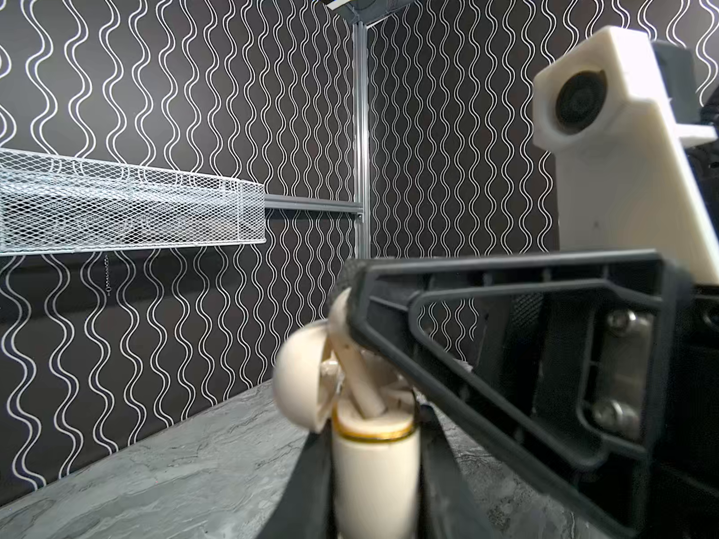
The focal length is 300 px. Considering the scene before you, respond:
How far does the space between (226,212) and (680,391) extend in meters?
0.582

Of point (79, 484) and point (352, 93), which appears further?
point (352, 93)

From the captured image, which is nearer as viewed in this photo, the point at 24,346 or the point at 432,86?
the point at 24,346

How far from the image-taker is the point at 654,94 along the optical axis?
0.275 ft

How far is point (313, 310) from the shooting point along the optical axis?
0.887 m

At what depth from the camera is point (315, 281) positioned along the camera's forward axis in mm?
891

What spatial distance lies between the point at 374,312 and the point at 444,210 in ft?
2.668

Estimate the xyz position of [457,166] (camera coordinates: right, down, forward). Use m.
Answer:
(0.267, -0.261, 0.785)

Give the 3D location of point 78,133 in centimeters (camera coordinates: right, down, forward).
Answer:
(-43.5, -19.9, 49.2)

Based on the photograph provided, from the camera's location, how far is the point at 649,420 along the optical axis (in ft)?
0.221

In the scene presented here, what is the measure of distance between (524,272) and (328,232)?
863 mm

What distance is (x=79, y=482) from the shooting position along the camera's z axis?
0.464 m

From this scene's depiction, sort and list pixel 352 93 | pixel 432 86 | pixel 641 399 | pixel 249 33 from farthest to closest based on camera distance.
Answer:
1. pixel 352 93
2. pixel 432 86
3. pixel 249 33
4. pixel 641 399

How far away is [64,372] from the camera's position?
0.502 metres

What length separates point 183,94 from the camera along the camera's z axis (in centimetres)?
59.6

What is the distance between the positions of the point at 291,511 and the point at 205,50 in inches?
30.87

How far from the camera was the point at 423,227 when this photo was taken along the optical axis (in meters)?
0.877

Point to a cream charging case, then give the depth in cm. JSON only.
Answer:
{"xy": [375, 470], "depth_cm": 6.6}
